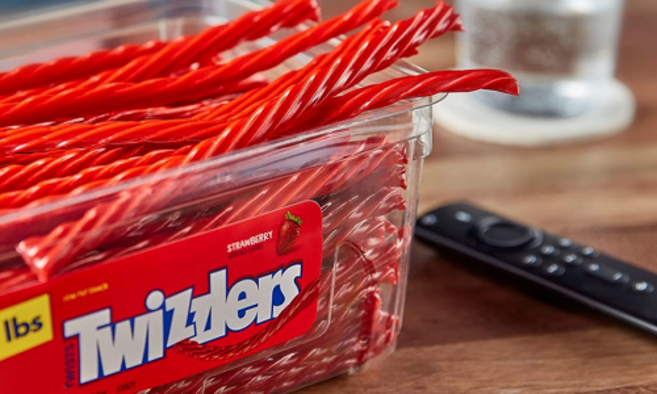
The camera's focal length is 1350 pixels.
> Give me a length estimate for the round remote button at <503, 234>. Give it in millimeters. A rough figure will do. Digits only.
26
> Give the depth of the round remote button at <503, 234> relative to the camera. Give it in millimeters. A rough figure will do. Digits only.
636
